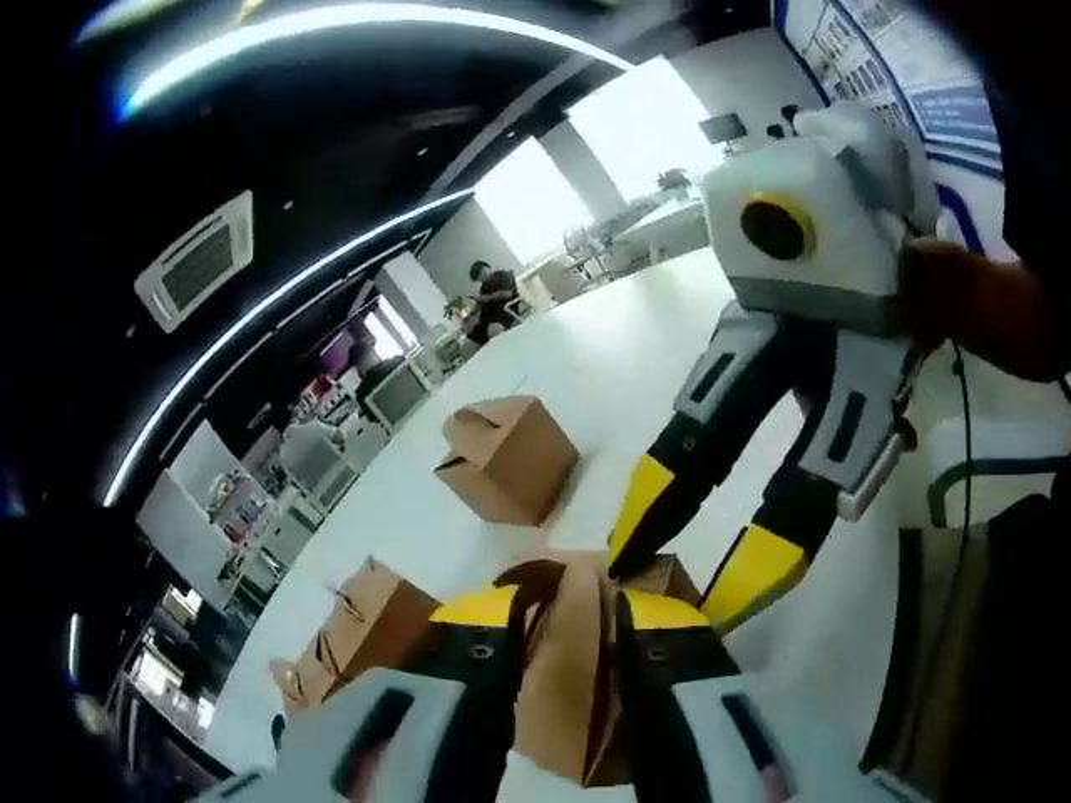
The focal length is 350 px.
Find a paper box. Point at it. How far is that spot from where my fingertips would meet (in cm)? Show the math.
Where the fingertips would meet: at (554, 566), depth ≈ 12.4 cm
Paper box: at (511, 459), depth ≈ 31.0 cm
Ahead = object depth - fingertip depth = 31.0 - 12.4 = 18.6 cm
Right of the fingertips ≈ -4.2 cm
Down from the fingertips ≈ -2.5 cm
Straight-line distance = √(ahead² + right² + down²) = √(18.6² + (-4.2)² + (-2.5)²) = 19.2 cm
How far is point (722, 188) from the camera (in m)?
0.086
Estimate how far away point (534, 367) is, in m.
0.724
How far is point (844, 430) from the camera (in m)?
0.083
